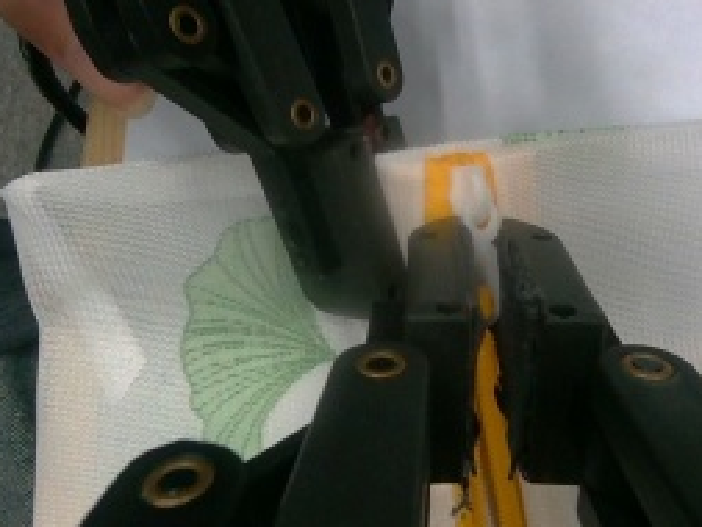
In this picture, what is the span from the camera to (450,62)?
0.173 meters

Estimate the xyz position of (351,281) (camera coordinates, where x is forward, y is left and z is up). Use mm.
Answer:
(104, 0, -3)

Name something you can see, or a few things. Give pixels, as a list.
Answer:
- small white slider (473, 206)
- track (495, 464)

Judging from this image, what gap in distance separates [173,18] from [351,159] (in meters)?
0.035

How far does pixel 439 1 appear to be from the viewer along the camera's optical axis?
0.179m

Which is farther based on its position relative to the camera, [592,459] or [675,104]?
[675,104]

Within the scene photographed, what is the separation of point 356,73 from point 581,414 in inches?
3.06

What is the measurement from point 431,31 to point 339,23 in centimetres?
7.1

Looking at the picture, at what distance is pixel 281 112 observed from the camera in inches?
3.77

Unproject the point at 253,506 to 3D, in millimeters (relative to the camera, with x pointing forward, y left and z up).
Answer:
(59, 9, -23)

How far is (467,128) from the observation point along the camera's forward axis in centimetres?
16.6

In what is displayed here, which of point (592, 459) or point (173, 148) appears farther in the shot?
point (173, 148)

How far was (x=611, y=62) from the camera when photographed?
0.548 feet

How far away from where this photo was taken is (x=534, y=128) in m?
0.164

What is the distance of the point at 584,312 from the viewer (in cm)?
7.1

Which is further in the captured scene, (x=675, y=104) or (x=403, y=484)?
(x=675, y=104)

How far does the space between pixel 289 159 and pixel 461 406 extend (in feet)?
0.164

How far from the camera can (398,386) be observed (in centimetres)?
6.6
